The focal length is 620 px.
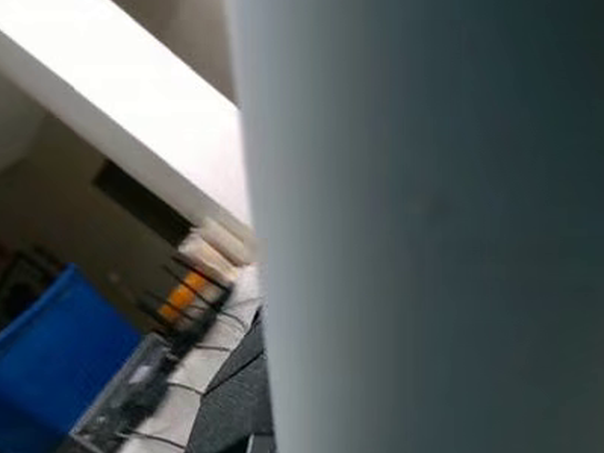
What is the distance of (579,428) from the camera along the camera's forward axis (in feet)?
0.174

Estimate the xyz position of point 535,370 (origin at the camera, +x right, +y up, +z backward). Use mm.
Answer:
(19, -12, -50)

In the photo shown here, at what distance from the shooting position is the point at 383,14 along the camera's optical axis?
4.1 cm

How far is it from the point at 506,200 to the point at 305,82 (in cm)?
1.8

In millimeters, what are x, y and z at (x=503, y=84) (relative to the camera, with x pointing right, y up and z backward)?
(14, 10, -41)

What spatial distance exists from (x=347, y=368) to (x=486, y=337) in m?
0.013

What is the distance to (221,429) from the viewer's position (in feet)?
0.236

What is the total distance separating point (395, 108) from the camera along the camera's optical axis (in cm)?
4.4

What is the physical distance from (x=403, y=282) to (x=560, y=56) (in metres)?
0.021

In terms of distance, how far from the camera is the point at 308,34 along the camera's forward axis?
4.5cm

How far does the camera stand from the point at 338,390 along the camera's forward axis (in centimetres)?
5.8

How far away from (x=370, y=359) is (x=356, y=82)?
2.4 cm

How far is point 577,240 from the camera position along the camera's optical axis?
4.4 centimetres

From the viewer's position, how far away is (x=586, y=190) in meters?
0.043

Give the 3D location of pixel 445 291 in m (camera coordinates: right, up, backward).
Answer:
(0.012, -0.005, -0.049)

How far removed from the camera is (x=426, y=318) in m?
0.050
